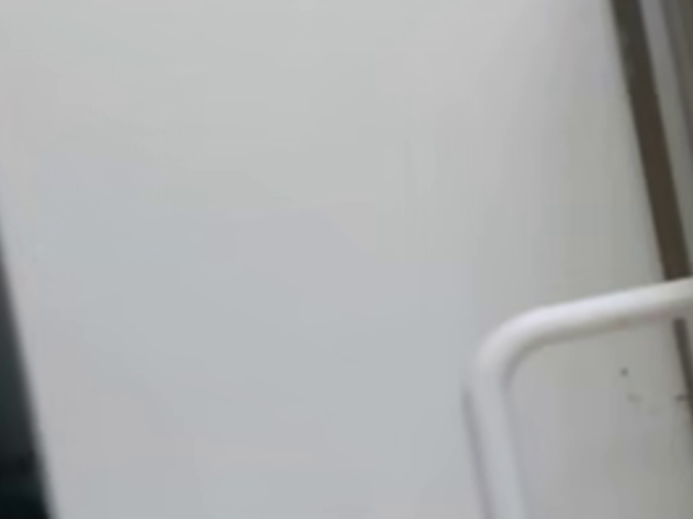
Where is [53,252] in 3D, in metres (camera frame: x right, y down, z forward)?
(-0.051, -0.001, 0.293)

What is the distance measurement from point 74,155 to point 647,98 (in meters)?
0.102

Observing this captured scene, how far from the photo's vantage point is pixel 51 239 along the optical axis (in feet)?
0.962

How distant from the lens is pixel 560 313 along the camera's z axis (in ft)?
0.700

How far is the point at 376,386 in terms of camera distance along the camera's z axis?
28.3 centimetres

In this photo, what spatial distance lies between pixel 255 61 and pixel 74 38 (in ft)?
0.107

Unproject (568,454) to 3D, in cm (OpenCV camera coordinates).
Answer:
(3.8, 3.4, 27.6)

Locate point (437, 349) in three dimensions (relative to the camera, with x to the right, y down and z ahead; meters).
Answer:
(0.016, 0.016, 0.282)

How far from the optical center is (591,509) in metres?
0.275

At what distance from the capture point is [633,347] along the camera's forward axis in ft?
0.907

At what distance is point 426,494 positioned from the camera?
0.281 metres

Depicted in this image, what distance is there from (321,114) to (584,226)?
51 mm

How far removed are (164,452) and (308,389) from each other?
27mm

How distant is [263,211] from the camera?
0.288 meters

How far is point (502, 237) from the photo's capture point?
0.923 ft

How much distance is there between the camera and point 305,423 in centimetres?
28.5

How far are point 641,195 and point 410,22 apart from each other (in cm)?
5.2

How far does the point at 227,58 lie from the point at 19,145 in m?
0.040
